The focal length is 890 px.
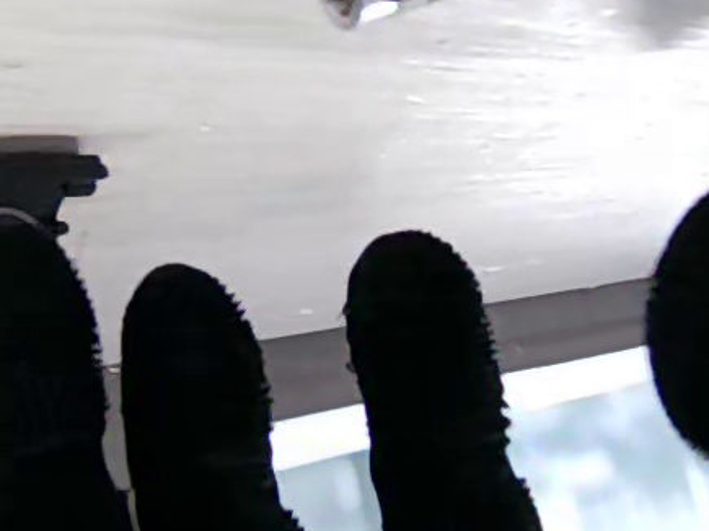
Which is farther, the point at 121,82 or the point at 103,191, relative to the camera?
the point at 103,191

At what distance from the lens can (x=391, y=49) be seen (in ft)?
0.542

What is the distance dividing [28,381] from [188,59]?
76 mm

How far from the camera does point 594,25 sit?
0.597 ft

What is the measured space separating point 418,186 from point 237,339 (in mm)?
167

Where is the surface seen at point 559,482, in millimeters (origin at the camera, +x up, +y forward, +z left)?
(-151, 617, -141)

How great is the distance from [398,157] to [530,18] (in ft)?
0.231

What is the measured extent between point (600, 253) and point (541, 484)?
18.0 centimetres

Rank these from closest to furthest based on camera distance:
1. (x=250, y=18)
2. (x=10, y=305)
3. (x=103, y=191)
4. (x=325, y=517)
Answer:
(x=10, y=305), (x=250, y=18), (x=103, y=191), (x=325, y=517)

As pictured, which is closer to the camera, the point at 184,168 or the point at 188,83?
the point at 188,83

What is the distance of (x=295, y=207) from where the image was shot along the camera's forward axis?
0.831 feet

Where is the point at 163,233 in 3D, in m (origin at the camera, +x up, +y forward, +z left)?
(0.009, 0.244, 0.053)

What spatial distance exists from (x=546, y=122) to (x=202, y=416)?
0.163 m

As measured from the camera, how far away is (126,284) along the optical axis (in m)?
0.287

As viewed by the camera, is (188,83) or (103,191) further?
(103,191)

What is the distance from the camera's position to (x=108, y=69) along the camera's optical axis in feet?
0.470

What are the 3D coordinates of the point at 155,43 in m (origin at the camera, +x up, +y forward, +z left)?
(0.035, 0.139, 0.031)

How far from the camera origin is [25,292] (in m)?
0.089

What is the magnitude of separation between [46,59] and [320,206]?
0.133 metres

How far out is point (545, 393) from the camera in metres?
0.636

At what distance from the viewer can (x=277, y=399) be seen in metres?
0.508

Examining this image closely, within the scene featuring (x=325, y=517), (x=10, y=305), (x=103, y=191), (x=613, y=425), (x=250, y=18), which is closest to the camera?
(x=10, y=305)

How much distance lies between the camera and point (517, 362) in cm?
62.9
